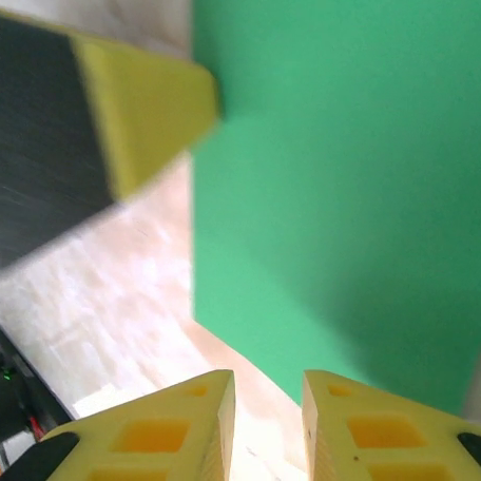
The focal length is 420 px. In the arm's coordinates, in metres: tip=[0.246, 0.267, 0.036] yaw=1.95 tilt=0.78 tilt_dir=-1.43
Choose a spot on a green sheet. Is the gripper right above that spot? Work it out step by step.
Green sheet: pixel (368, 170)
Spot straight below the gripper: (331, 347)
Error right in the image ≈ 0.009 m
Error up in the image ≈ 0.048 m
Image right, in the arm's axes = (cos(yaw), sin(yaw)) = (cos(1.95), sin(1.95)) = (-0.370, 0.929)
Image up, in the arm's axes = (-sin(yaw), cos(yaw)) = (-0.929, -0.370)
Move = error right × image right + error up × image up = 0.009 × (-0.370, 0.929) + 0.048 × (-0.929, -0.370) = (-0.048, -0.009) m
Goal = tip + move = (0.246, 0.267) + (-0.048, -0.009) = (0.198, 0.258) m
Distance to move = √((-0.048)² + (-0.009)²) = 0.049 m
Lined up (within 0.02 m)? 0.049 ≥ 0.02, so no
